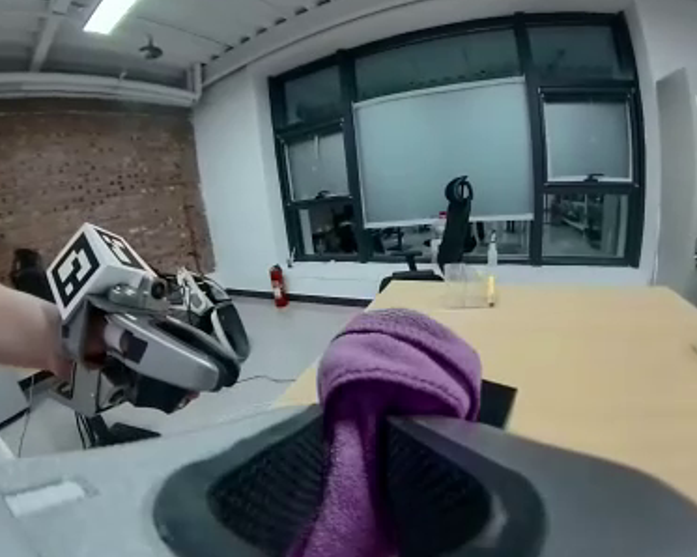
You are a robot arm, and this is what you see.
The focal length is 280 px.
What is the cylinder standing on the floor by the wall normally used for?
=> Putting out fires
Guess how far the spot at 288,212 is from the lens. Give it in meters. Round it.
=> about 3.1 metres
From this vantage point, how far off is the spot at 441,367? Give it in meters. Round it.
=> about 0.1 metres
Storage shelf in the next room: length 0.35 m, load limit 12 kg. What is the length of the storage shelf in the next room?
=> The storage shelf is 0.35 m long.
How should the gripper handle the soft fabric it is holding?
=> Keep a firm pinch on the fabric and move it slowly so it doesn't slip or snag.
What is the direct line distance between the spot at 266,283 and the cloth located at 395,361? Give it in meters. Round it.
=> about 3.2 metres
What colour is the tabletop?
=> The tabletop is a light yellowish tan.
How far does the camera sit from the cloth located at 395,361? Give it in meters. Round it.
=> about 0.1 metres
